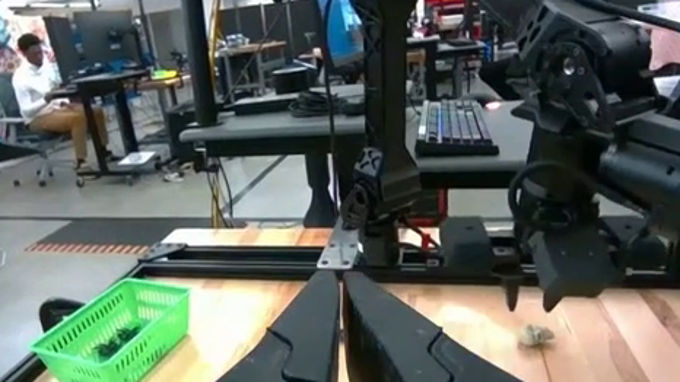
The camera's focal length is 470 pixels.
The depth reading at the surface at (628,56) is 15 inches.
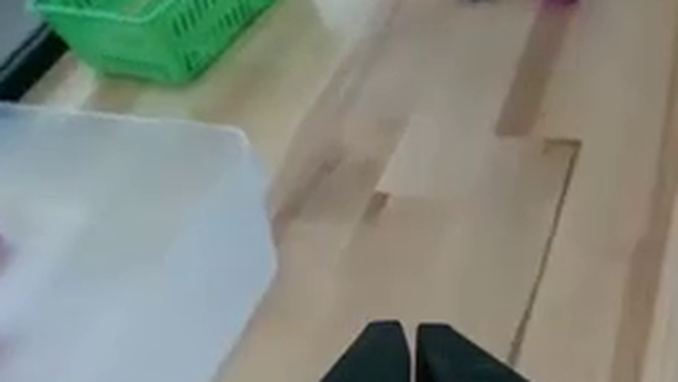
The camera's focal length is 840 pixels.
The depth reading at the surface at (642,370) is 11 inches.
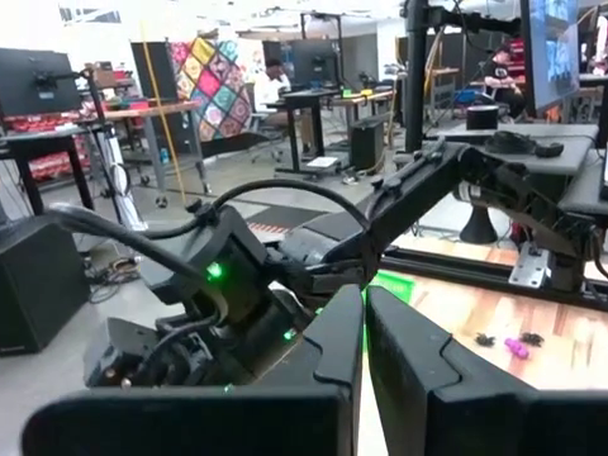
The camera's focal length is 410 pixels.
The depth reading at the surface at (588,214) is 34 inches.
